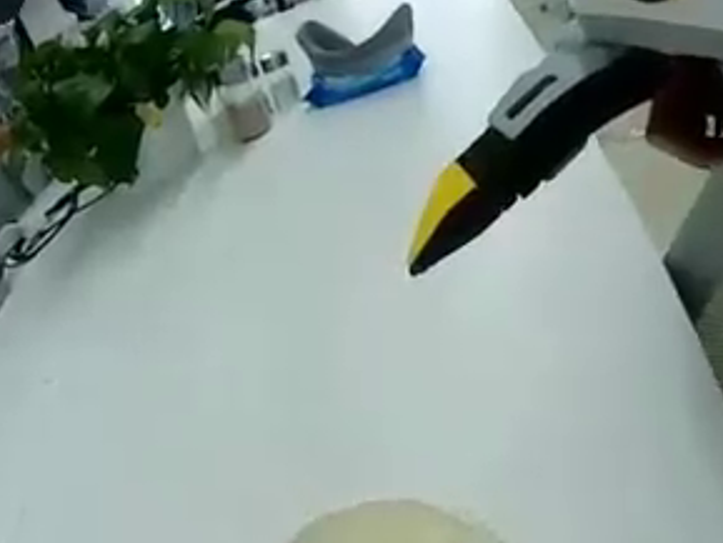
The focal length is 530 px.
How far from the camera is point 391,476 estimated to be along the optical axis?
27.6 cm

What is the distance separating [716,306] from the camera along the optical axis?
11.51 inches

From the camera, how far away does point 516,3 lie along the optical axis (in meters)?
3.76

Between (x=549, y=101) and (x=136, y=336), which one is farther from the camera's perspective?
(x=136, y=336)

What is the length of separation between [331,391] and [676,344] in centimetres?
21.9

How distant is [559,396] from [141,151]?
0.67 meters

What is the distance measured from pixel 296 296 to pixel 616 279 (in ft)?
0.81

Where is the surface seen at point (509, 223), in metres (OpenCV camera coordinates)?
(0.114, -0.039, 0.405)

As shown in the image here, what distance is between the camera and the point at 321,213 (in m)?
0.51

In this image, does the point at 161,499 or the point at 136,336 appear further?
the point at 136,336

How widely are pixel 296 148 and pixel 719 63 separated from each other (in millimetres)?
558

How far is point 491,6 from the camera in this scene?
986 millimetres

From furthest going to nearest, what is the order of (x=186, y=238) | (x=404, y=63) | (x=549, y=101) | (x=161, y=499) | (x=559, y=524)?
(x=404, y=63) → (x=186, y=238) → (x=161, y=499) → (x=559, y=524) → (x=549, y=101)

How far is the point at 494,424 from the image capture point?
0.28 metres

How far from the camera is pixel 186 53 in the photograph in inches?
26.24

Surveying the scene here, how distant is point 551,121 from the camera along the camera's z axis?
0.667ft

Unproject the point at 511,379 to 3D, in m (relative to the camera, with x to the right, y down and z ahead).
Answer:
(0.087, 0.062, 0.295)

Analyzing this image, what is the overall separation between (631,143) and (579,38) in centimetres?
200.9

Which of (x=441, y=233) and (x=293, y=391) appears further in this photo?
(x=293, y=391)

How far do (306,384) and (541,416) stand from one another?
15.9cm

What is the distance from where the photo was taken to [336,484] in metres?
0.29

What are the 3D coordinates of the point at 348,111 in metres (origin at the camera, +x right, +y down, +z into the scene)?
(-0.027, -0.217, 0.704)

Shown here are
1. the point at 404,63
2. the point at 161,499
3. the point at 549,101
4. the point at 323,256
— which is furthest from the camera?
the point at 404,63
